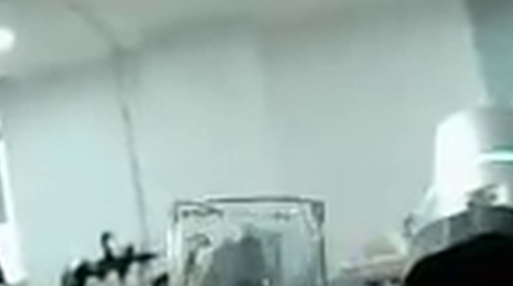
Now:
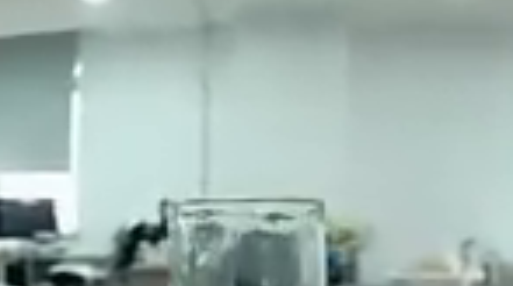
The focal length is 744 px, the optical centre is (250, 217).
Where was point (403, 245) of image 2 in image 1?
[347, 234]
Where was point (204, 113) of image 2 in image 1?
[127, 140]
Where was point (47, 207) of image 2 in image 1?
out of view
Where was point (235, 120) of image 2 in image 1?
[159, 142]
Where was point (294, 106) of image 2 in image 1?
[216, 117]
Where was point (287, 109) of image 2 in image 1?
[209, 122]
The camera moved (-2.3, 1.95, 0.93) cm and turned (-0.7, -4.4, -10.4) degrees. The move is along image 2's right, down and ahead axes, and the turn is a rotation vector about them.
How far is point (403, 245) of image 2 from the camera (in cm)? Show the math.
Match in image 1: (347, 234)
Lens distortion: small
Corrected for the turn = (347, 234) rotated by (0.7, 4.4, 10.4) degrees = (402, 248)
Parallax in y = 248 - 245 = 3 px, too small to triangulate
Depth by eye ≈ 510.3 cm
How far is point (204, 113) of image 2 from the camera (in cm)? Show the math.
Match in image 1: (127, 140)
Lens distortion: small
Corrected for the turn = (127, 140) rotated by (0.7, 4.4, 10.4) degrees = (201, 116)
Parallax in x = 201 - 204 = -3 px, too small to triangulate
Depth by eye ≈ 540.0 cm
